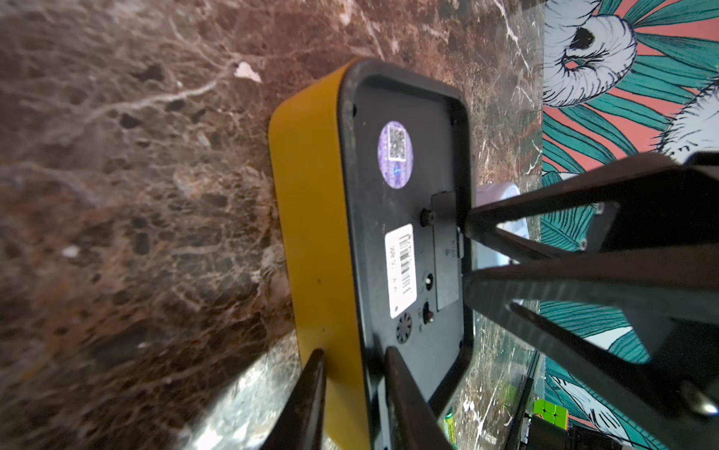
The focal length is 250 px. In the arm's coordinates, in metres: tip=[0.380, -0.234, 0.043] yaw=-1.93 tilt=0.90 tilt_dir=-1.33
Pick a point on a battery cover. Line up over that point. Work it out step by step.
Battery cover: at (445, 249)
Spot straight below the gripper: (353, 361)
Gap right in the image ~ 0.055 m
Gap up in the image ~ 0.036 m
Image right, in the arm's axes = (cos(yaw), sin(yaw)) = (cos(-1.93), sin(-1.93)) = (-0.352, -0.936)
Image up, in the arm's axes = (-sin(yaw), cos(yaw)) = (0.936, -0.352)
Move = gap right * image right + gap up * image up = 0.055 * (-0.352, -0.936) + 0.036 * (0.936, -0.352) = (0.014, -0.064) m
Goal = tip + move = (0.380, -0.234) + (0.014, -0.064) = (0.394, -0.298) m
Distance to move = sqrt(0.014**2 + (-0.064)**2) = 0.066 m
Lined up to begin with (within 0.02 m)? 0.066 >= 0.02, so no
